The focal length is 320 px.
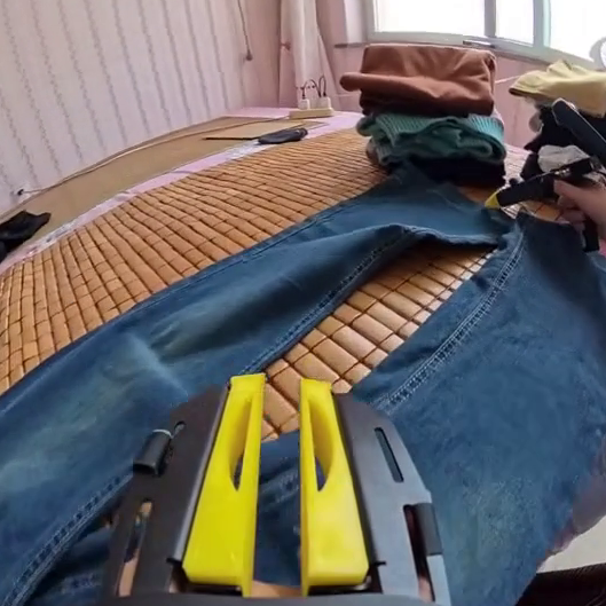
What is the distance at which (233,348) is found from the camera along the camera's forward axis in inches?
14.72

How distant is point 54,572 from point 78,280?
1.807ft

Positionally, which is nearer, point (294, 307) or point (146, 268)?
point (294, 307)

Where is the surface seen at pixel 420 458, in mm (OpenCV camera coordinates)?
(103, 127, 241)

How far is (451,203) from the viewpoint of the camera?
2.006 feet

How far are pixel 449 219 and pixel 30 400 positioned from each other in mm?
724

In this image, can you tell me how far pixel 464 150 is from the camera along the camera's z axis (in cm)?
66.4

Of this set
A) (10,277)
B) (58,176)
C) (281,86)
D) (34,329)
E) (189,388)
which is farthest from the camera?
(281,86)

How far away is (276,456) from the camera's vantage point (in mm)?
243

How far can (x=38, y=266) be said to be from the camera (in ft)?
2.21

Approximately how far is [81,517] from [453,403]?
36.6 cm

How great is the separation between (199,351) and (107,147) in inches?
80.44

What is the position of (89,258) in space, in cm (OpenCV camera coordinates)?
(-47.1, -12.1, 63.5)

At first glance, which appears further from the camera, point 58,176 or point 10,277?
point 58,176

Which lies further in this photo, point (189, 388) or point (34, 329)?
point (34, 329)

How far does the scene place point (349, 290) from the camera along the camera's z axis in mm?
422

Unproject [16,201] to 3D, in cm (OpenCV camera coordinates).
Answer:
(-169.8, -73.5, 147.1)

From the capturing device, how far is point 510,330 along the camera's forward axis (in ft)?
1.13

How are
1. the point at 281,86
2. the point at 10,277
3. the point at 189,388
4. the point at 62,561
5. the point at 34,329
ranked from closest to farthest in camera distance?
the point at 62,561, the point at 189,388, the point at 34,329, the point at 10,277, the point at 281,86

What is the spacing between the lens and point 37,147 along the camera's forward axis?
4.656ft

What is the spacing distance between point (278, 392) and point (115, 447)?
0.18 meters

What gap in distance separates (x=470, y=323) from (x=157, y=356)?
1.243 ft

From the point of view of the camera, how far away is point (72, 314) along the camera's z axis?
0.48 m
